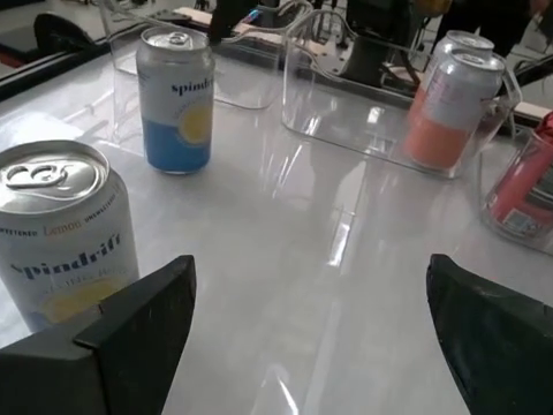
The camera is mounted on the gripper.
For point (327, 232) versus point (199, 24), closer to the camera is point (327, 232).
Relative to the camera, point (149, 178) sits at a depth of 14.6 in.
Of the two, point (239, 269) and point (76, 72), the farther is point (76, 72).
The vector from point (149, 178) to point (239, 269) has a length of 5.5 in.
In this image, the depth of point (66, 178) is roughly 6.8 in.
